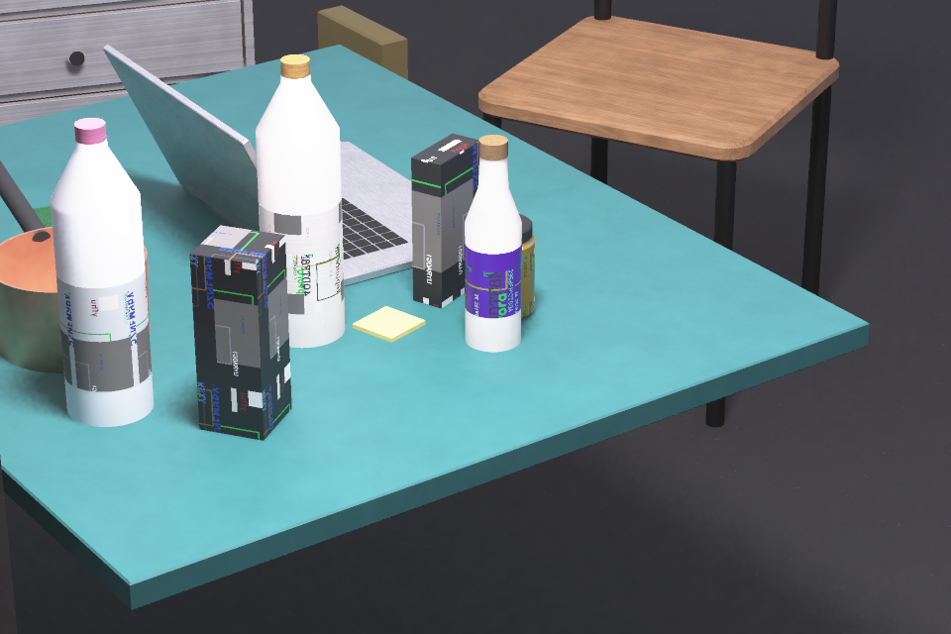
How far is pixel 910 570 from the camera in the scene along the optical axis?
11.448ft

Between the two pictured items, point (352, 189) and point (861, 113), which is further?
point (861, 113)

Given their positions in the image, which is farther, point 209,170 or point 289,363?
point 209,170

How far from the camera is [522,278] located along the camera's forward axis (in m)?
2.767

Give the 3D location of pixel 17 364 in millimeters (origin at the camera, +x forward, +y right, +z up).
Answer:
(2699, -482, -50)

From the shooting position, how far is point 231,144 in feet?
9.070

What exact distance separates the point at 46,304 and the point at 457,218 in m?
0.460

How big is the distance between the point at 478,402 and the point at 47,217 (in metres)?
0.632

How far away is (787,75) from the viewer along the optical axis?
3.884m

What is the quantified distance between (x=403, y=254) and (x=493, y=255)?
264 mm

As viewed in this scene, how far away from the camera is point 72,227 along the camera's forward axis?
2487 mm

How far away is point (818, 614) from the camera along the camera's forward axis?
133.50 inches

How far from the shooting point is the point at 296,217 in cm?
266.8

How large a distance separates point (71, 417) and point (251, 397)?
0.198 m

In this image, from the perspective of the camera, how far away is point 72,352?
2.555m

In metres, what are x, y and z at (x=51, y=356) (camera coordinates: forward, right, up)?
(2.676, -0.443, -0.041)

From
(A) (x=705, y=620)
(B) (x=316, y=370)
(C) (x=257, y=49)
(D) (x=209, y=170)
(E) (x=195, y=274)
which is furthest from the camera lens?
(C) (x=257, y=49)
